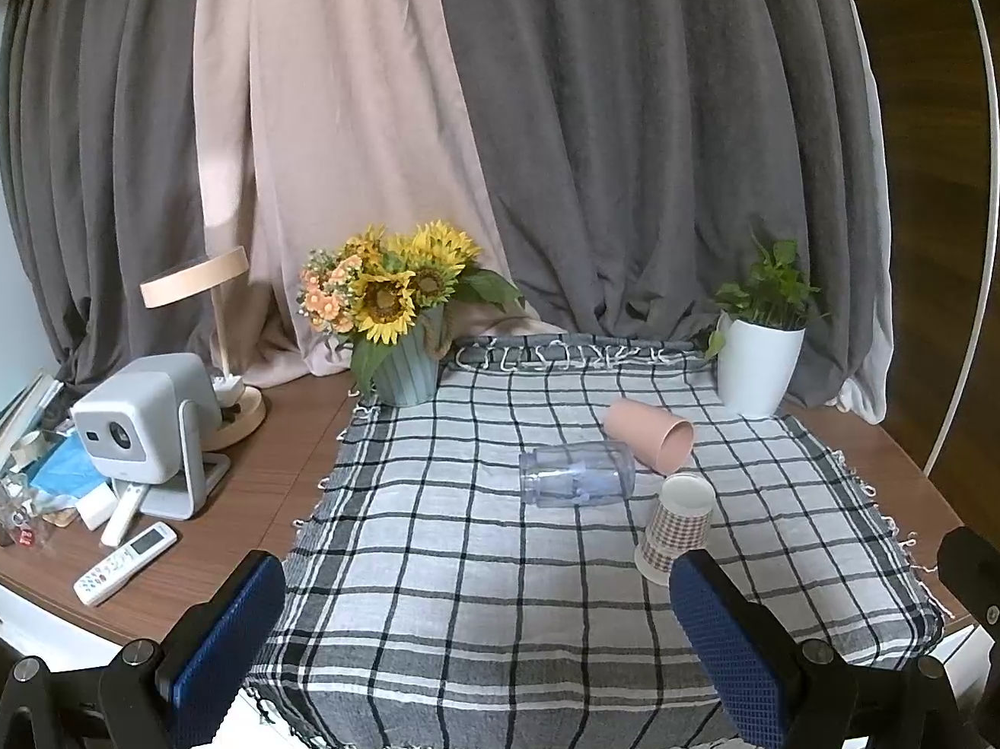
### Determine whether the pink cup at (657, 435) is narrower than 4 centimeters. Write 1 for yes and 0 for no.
0

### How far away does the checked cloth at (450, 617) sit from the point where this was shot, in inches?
15 inches or so.

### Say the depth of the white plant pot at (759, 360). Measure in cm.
It's about 58 centimeters away.

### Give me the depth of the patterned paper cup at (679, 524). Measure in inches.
15 inches, roughly.

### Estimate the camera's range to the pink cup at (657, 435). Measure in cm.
Maybe 52 centimeters.

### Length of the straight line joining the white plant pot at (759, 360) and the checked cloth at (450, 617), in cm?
roughly 54 centimeters

